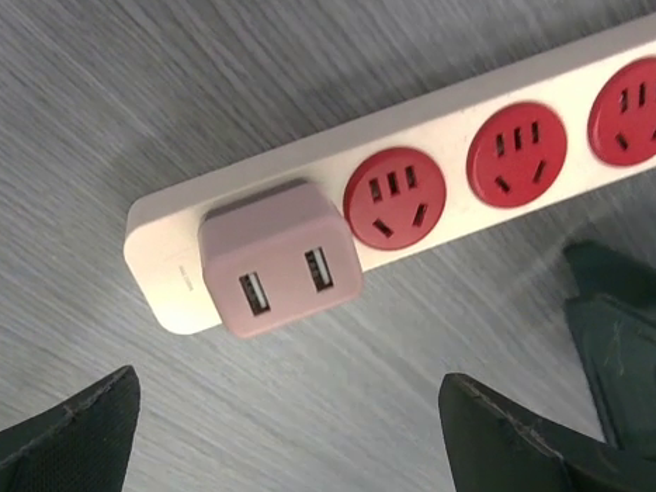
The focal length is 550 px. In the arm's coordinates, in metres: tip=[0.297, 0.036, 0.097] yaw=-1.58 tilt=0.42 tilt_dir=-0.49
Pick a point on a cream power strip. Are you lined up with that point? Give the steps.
Cream power strip: at (634, 97)
Where the gripper would land: (251, 258)
Gap right in the picture ≈ 0.127 m
Gap up in the picture ≈ 0.064 m
Picture right, in the arm's axes = (cos(yaw), sin(yaw)) = (cos(-1.58), sin(-1.58)) = (-0.009, -1.000)
Picture up, in the arm's axes = (-sin(yaw), cos(yaw)) = (1.000, -0.009)
Move = gap right × picture right + gap up × picture up = 0.127 × (-0.009, -1.000) + 0.064 × (1.000, -0.009) = (0.063, -0.128) m
New position = tip + move = (0.297, 0.036) + (0.063, -0.128) = (0.360, -0.092) m
Length of the move = √(0.063² + (-0.128)²) = 0.143 m
Lined up (within 0.02 m)? 0.143 ≥ 0.02, so no
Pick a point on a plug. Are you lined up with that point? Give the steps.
Plug: at (281, 263)
Where the gripper would land: (251, 258)
Gap right in the picture ≈ -0.001 m
Gap up in the picture ≈ 0.030 m
Picture right, in the arm's axes = (cos(yaw), sin(yaw)) = (cos(-1.58), sin(-1.58)) = (-0.009, -1.000)
Picture up, in the arm's axes = (-sin(yaw), cos(yaw)) = (1.000, -0.009)
Move = gap right × picture right + gap up × picture up = -0.001 × (-0.009, -1.000) + 0.030 × (1.000, -0.009) = (0.030, 0.001) m
New position = tip + move = (0.297, 0.036) + (0.030, 0.001) = (0.327, 0.037) m
Length of the move = √(0.030² + 0.001²) = 0.030 m
Lined up (within 0.02 m)? 0.030 ≥ 0.02, so no
